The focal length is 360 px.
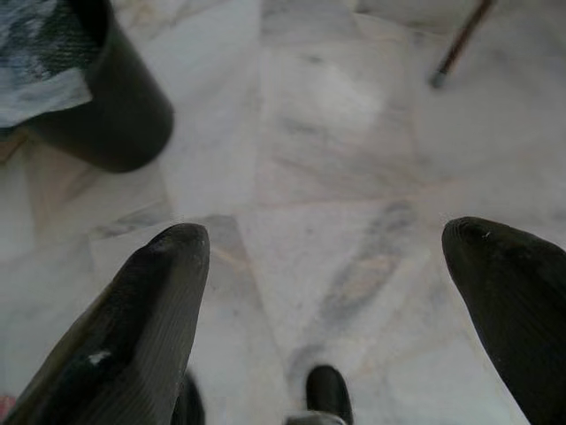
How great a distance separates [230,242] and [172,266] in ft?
2.150

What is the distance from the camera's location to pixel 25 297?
80.7 cm

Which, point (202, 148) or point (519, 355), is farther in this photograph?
point (202, 148)

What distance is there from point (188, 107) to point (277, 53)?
0.242 metres

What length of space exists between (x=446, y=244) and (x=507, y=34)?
98.9cm

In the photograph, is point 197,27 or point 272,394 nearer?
point 272,394

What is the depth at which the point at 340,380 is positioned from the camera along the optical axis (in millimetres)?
609

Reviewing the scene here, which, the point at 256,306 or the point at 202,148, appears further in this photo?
the point at 202,148

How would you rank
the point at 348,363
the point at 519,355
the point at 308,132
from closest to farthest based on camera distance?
the point at 519,355 < the point at 348,363 < the point at 308,132

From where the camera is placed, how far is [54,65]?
70.6 cm

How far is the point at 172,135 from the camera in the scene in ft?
2.728

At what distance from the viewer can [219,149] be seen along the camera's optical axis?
792mm

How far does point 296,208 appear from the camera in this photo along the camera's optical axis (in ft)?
2.348

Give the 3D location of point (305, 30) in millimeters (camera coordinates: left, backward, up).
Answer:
(-67, -848, 416)

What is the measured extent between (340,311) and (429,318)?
15.3 cm

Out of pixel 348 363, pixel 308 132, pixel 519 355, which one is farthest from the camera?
pixel 308 132

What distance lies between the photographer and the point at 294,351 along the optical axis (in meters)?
0.640

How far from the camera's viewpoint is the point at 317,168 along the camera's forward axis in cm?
73.6

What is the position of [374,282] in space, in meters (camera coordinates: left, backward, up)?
(-0.177, -0.651, -0.137)

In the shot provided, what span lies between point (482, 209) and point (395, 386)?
36.6cm

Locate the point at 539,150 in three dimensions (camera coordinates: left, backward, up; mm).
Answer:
(-577, -781, 124)

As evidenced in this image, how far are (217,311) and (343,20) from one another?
71.2 centimetres

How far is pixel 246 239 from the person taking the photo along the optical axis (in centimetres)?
71.5
